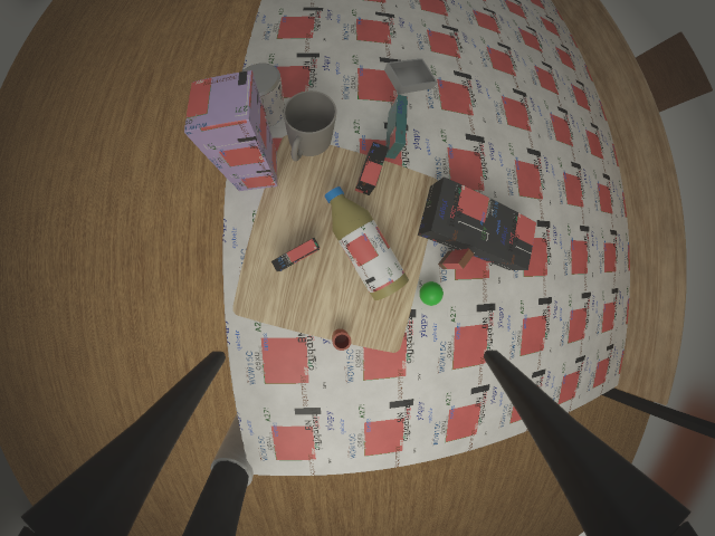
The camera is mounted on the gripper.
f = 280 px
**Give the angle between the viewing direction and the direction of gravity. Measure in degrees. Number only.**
8

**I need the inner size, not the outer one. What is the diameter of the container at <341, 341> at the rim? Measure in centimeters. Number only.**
2.4

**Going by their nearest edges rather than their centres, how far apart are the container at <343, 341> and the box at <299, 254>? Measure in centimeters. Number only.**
13.2

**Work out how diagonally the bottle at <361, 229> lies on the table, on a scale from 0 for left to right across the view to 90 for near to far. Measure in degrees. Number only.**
59

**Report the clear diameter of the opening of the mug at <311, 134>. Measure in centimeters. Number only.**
7.7

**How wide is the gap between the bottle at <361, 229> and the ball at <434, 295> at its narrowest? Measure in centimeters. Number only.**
3.5

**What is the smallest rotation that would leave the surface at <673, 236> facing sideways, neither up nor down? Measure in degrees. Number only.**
0

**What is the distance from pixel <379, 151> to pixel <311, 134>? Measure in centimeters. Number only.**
11.5

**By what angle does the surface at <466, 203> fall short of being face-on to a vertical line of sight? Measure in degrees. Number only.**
0

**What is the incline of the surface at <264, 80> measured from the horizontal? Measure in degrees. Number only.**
0

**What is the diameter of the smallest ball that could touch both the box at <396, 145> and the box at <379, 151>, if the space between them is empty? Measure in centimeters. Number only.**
0.9

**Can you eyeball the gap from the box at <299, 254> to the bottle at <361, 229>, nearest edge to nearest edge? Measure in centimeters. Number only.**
3.1

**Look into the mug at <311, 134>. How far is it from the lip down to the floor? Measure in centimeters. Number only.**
8.8

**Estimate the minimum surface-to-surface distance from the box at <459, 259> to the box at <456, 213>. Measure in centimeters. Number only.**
0.9

